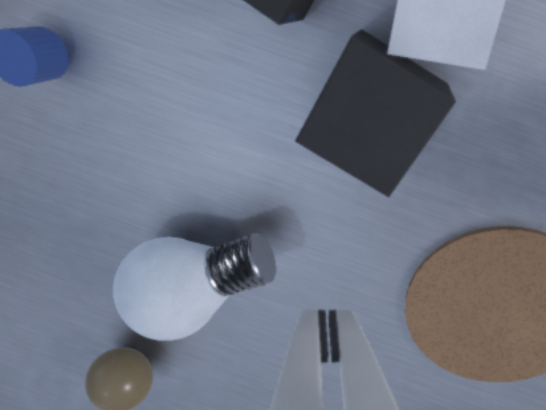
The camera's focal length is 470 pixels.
Operator: Of the two, the coaster at (502, 304) and the cube at (451, 3), which is closest to the camera? Tell me briefly.
Robot: Going with the cube.
Operator: Could you estimate how far the block at (375, 113) is from the camera (centimeters)? Tell me briefly.
Robot: I'd say 17.2 centimetres.
Operator: Distance of the ball at (118, 380) from the lens (centimeters)? Tell me briefly.
Robot: It's 28.1 centimetres away.
Operator: camera to the bulb at (186, 283) distance pls
(in centimeters) Tell me briefly.
Robot: 22.5 centimetres from the camera.
Operator: I want to know how far the surface at (135, 234) is from the camera. (in centimeters) Tell me briefly.
Robot: The camera is 27.6 centimetres from the surface at (135, 234).
